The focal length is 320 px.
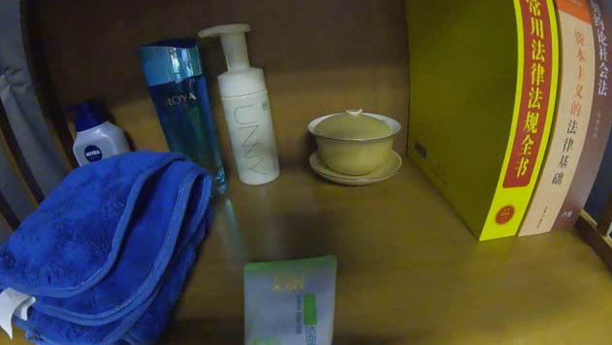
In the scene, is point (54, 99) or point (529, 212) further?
point (54, 99)

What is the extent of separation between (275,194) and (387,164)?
0.112 m

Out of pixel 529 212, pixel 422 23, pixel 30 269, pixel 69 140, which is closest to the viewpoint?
pixel 30 269

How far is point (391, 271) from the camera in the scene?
195 millimetres

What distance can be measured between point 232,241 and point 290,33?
230 mm

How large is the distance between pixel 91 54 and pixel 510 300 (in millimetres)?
460

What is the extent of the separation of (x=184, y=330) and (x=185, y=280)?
0.049 meters

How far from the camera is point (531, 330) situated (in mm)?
133

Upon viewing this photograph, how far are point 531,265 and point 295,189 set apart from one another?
22.5 cm

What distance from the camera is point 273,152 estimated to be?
0.324 m

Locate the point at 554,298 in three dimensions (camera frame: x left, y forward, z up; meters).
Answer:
(-0.172, 0.150, -0.084)

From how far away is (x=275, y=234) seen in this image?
0.804 feet

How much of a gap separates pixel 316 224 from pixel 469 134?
0.479 ft

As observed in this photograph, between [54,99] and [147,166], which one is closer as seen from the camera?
[147,166]

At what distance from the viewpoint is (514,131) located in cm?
16.6

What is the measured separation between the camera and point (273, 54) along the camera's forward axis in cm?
29.8

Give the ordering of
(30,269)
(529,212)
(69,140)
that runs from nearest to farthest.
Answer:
(30,269) < (529,212) < (69,140)

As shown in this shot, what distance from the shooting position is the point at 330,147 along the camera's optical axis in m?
0.277

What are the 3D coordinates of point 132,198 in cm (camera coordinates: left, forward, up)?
(10.4, 17.2, -1.4)

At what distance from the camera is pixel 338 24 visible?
28.3 cm

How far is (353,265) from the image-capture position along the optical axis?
0.204 meters

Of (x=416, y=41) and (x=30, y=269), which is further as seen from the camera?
(x=416, y=41)

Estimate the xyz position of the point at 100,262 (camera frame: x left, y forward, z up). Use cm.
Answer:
(11.6, 14.5, -5.3)
